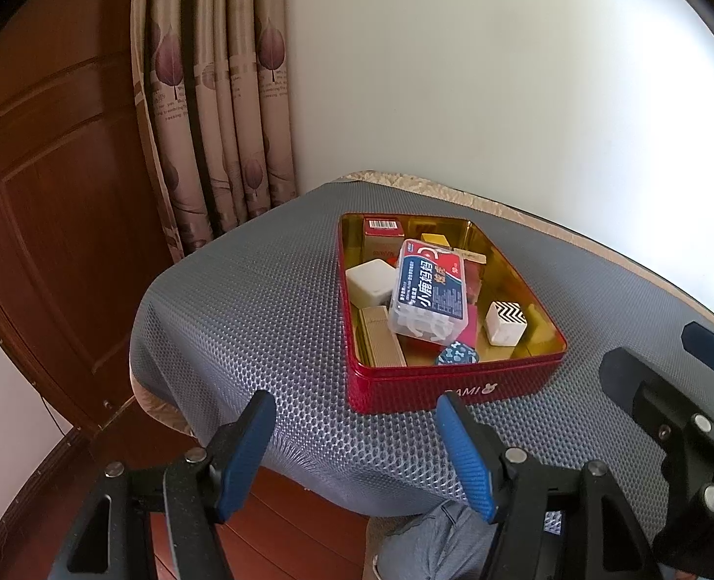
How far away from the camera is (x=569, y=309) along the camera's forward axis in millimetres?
314

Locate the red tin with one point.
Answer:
(452, 392)

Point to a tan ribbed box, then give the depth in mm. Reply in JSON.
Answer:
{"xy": [381, 337], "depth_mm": 237}

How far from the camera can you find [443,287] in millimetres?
238

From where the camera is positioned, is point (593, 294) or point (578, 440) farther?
point (593, 294)

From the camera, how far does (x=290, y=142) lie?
31.45 inches

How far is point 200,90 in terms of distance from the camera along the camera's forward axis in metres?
0.525

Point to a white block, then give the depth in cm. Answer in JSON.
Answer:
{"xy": [371, 281], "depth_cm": 28.0}

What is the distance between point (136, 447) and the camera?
65.0cm

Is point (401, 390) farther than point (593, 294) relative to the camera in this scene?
No

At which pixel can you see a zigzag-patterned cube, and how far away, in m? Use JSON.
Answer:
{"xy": [505, 323], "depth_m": 0.245}

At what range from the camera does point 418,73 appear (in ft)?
1.759

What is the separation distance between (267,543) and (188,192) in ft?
2.816

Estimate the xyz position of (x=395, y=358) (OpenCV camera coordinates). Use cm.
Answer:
(2.9, 5.2, 22.0)

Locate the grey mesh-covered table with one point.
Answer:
(263, 318)

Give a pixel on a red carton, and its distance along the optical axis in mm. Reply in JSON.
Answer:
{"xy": [383, 227], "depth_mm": 344}

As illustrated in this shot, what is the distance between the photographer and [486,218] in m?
0.510

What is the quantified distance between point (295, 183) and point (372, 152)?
30.1cm

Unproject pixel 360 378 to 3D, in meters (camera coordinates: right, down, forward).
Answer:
(0.002, 0.055, 0.181)

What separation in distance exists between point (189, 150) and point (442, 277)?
660mm

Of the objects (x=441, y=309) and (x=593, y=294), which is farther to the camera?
(x=593, y=294)

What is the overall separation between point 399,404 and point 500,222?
17.21 inches

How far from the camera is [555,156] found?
0.479 metres
